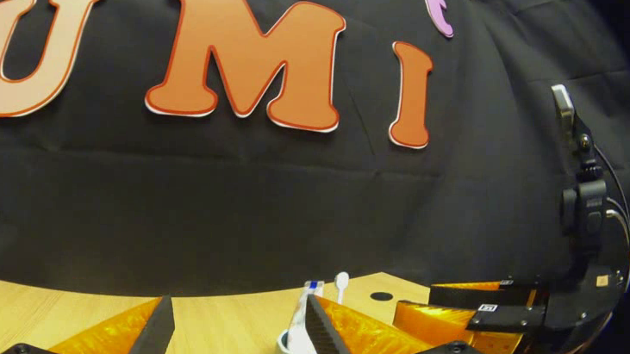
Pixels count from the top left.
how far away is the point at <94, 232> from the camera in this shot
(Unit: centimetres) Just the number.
36.0
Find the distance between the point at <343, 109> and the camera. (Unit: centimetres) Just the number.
58.4
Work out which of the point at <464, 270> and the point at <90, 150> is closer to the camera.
point at <90, 150>
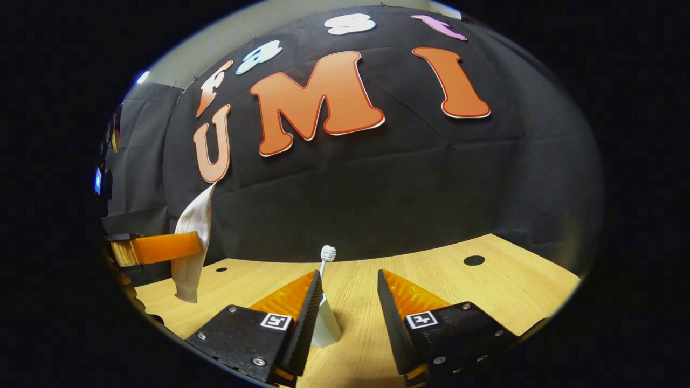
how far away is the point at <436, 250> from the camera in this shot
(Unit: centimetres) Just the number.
42.6
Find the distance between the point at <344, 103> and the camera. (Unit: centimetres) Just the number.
38.6
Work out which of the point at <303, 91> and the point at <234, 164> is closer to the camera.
point at <303, 91>
